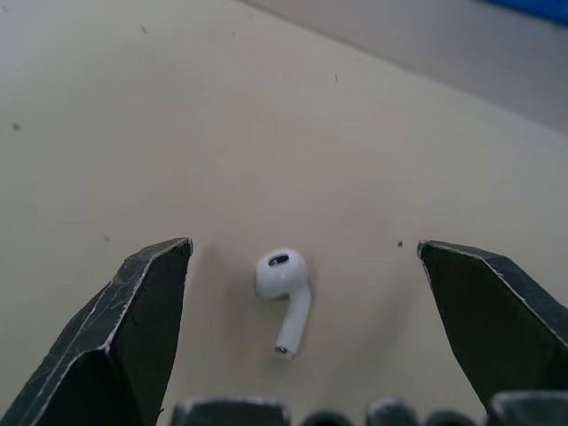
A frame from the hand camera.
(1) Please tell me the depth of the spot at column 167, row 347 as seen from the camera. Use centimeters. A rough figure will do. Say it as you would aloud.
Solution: eight centimetres
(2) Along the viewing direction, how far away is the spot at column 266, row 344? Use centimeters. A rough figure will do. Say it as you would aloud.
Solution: ten centimetres
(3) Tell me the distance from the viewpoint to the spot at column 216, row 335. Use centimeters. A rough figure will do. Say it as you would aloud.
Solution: ten centimetres
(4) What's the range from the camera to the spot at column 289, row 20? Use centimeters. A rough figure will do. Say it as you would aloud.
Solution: seventeen centimetres
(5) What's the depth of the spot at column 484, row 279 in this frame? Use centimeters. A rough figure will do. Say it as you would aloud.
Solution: seven centimetres
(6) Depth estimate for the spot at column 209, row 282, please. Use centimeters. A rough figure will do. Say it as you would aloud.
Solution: ten centimetres
